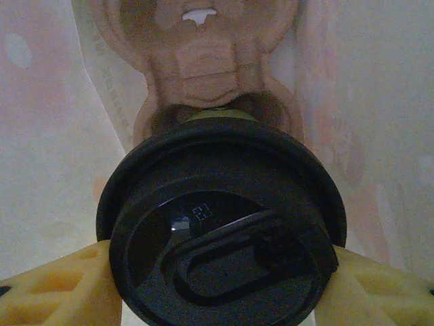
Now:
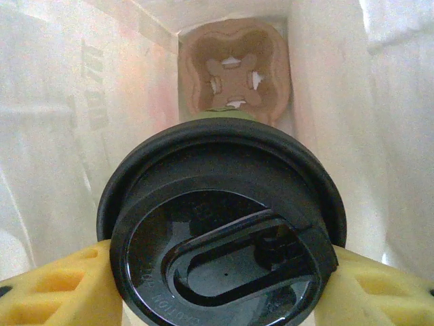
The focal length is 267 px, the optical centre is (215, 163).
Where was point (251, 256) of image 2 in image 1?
moved
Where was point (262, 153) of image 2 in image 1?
moved
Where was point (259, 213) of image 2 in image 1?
moved
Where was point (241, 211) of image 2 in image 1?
moved
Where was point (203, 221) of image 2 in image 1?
moved
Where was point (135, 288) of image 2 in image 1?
moved
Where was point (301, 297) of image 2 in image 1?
moved
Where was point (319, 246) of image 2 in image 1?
on the gripper
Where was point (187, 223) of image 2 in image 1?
moved
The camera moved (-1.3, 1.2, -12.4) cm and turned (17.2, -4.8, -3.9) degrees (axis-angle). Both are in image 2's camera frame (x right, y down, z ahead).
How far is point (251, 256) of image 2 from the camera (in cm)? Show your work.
Same point in image 1: it moved, so can't triangulate
Estimated depth ≈ 7.7 cm
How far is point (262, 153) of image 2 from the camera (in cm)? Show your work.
Same point in image 1: it moved, so can't triangulate
Estimated depth ≈ 8.2 cm
